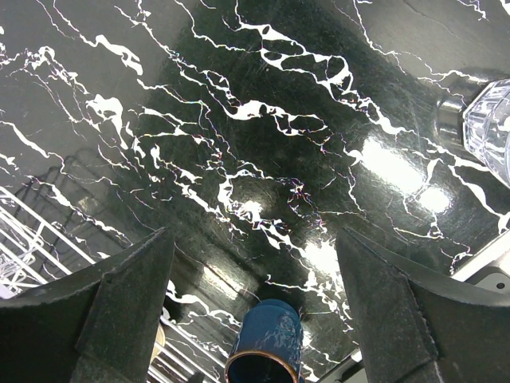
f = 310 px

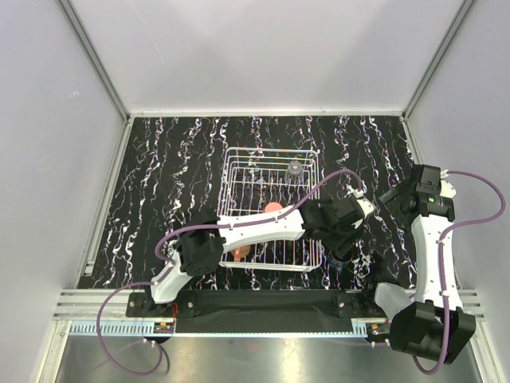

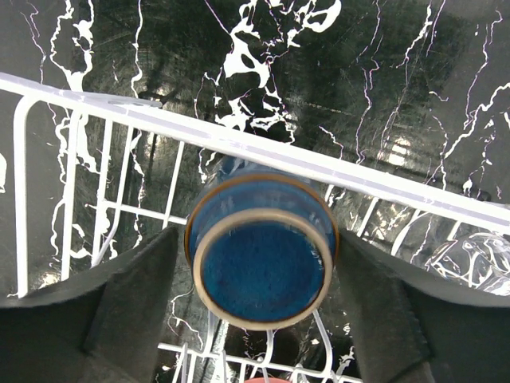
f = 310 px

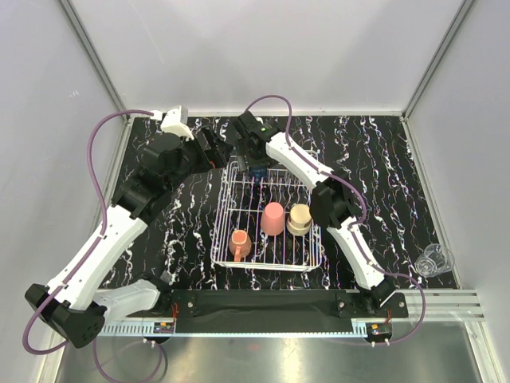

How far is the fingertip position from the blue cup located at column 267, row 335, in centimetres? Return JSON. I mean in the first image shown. {"result_cm": 16.0}
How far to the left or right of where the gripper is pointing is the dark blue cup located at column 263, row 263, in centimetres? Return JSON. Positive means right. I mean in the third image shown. {"right_cm": 0.3}
